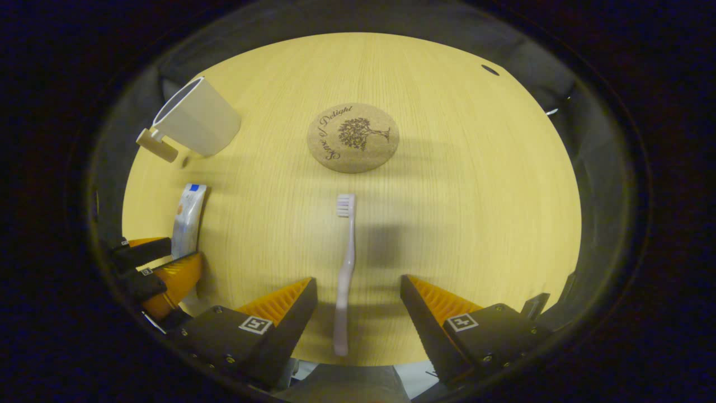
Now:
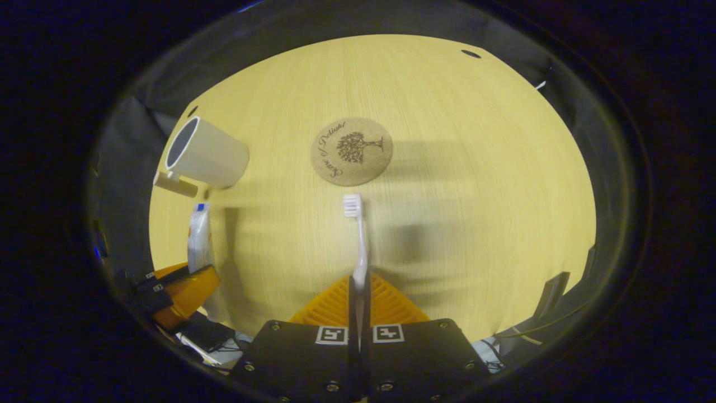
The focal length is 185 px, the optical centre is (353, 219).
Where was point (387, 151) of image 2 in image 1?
[392, 143]
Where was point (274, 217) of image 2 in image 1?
[252, 196]
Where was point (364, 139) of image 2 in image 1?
[370, 126]
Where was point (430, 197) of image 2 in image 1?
[429, 199]
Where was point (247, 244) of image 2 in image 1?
[216, 223]
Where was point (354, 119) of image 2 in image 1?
[362, 105]
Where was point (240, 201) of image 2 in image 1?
[219, 173]
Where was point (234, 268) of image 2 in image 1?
[201, 248]
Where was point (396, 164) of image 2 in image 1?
[399, 158]
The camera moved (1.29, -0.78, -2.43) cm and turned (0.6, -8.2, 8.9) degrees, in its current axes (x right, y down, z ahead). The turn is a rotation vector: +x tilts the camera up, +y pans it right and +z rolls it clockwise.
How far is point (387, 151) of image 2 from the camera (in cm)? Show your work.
Match in image 1: (392, 143)
Lens distortion: too large to triangulate
Estimated depth: about 19.4 cm
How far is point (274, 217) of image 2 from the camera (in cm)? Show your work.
Match in image 1: (252, 196)
Lens distortion: too large to triangulate
Estimated depth: about 20.6 cm
